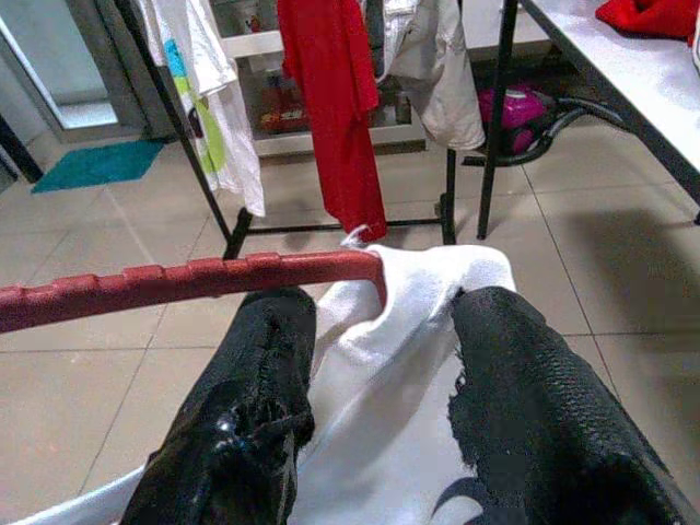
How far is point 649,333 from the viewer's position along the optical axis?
0.944 metres

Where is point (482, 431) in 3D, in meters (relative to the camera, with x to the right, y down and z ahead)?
(0.023, 0.030, 0.075)

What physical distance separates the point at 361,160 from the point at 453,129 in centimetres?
20.3

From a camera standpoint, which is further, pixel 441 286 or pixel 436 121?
pixel 436 121

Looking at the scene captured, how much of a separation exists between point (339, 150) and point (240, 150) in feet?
0.728

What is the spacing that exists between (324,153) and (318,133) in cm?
4.7

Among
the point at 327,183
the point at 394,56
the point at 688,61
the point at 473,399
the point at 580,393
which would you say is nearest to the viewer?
the point at 580,393

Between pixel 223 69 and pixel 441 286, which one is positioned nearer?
pixel 441 286

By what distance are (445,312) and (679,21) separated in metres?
0.470

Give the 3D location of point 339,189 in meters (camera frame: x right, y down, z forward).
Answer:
(-0.026, -0.155, 1.038)

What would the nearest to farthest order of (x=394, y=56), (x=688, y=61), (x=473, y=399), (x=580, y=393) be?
(x=580, y=393), (x=473, y=399), (x=688, y=61), (x=394, y=56)

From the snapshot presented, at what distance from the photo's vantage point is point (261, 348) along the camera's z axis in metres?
0.068

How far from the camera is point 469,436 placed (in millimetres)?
80

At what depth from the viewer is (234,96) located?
2.965ft

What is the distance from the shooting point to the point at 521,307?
0.279 feet

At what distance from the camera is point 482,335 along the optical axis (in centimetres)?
8.2

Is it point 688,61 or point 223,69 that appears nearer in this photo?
point 688,61

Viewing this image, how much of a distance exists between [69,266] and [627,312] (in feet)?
5.236

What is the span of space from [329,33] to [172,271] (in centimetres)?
83.2

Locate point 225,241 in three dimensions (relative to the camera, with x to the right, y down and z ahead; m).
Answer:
(-0.388, -0.045, 1.366)

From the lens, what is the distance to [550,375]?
0.211ft

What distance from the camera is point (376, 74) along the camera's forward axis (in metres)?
0.840

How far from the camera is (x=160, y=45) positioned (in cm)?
99.7
